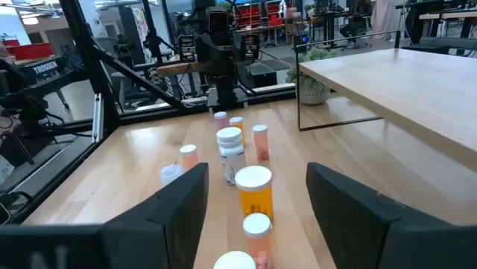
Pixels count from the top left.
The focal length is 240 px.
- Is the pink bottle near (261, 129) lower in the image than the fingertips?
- No
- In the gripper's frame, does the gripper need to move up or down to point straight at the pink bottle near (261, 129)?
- Down
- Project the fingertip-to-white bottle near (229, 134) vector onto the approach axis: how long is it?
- 9.8 inches
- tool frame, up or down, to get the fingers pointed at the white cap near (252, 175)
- Down
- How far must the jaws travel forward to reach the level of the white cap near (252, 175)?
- 6.4 inches
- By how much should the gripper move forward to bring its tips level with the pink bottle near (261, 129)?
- 12.0 inches
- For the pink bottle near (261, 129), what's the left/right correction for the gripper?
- Right by 1.2 inches
